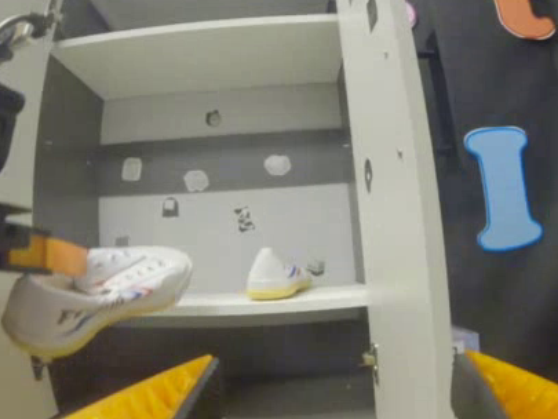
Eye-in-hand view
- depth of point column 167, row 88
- 87 centimetres
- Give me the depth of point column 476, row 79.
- 93 centimetres
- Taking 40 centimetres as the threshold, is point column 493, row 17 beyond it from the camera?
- yes
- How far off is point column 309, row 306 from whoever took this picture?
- 53 centimetres
